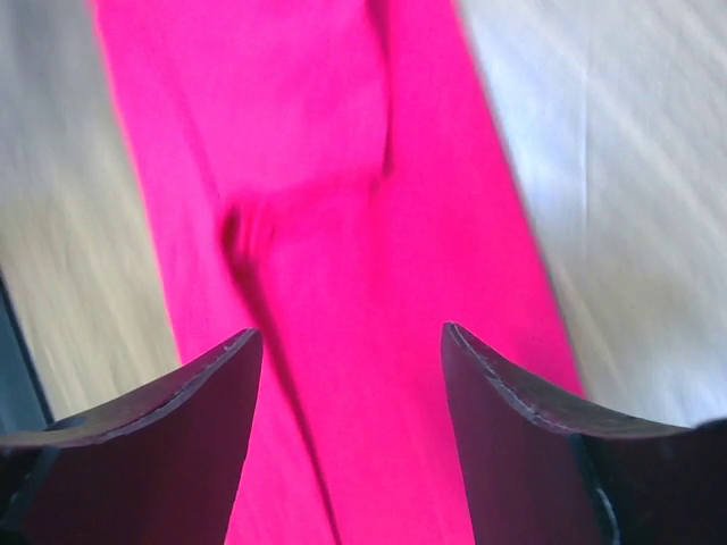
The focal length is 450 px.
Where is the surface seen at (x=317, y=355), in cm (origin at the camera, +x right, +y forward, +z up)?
(-3.0, 27.7, -4.9)

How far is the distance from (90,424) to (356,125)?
0.701 ft

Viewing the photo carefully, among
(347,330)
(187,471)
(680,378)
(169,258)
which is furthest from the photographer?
(169,258)

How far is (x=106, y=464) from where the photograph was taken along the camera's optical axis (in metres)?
0.061

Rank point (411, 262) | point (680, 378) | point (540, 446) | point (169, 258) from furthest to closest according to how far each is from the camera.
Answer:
point (169, 258) → point (411, 262) → point (680, 378) → point (540, 446)

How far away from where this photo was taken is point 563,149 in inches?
8.33

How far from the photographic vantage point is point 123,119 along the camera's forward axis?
0.347 metres

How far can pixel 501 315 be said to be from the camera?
22.4 centimetres

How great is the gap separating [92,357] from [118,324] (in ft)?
0.169

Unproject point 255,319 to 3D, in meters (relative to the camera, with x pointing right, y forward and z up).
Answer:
(-0.073, 0.297, -0.029)

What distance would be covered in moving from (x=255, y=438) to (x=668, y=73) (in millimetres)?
310

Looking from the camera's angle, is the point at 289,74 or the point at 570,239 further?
the point at 289,74

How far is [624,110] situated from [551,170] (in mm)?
39

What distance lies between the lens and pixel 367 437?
0.863ft

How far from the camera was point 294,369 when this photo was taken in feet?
0.936

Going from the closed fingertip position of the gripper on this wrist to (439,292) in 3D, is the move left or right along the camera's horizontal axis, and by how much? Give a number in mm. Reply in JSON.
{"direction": "right", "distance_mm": 44}

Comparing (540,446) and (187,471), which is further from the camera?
(187,471)

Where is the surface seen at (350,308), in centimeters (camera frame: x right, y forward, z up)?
(-0.9, 26.4, -1.9)

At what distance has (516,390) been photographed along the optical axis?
0.089 m

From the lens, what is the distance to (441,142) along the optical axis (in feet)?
0.765

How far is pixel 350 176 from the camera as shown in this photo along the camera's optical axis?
257mm

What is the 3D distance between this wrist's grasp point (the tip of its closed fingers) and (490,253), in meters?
0.106

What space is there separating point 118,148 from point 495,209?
312 mm

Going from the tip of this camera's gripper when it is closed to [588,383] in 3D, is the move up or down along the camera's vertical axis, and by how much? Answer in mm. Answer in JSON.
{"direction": "down", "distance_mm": 32}

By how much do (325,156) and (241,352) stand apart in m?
0.167

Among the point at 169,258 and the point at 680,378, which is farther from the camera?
the point at 169,258

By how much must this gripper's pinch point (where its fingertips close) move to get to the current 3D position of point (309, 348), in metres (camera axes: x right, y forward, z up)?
(-0.030, 0.130, -0.026)
